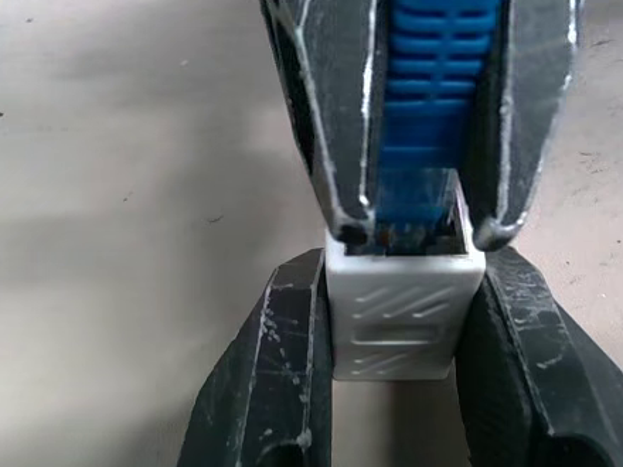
- What is the distance between the camera and the white coupler located at column 399, row 313 in inches?
- 3.2 inches.
- Assess if point column 29, row 211 is at a larger distance from the camera than point column 552, row 303.
- Yes.
- Determine whether point column 378, row 263 is positioned at a distance of less than 2 inches from the camera.
- No.
- ok so point column 155, row 273 and point column 390, row 297, which one is further away from the camera in this shot
- Point column 155, row 273.
- Report the depth value at point column 450, row 346. (Unit: inches)
- 3.3 inches.
- Point column 312, row 302 is how far from the camera in inches?
- 3.0 inches.
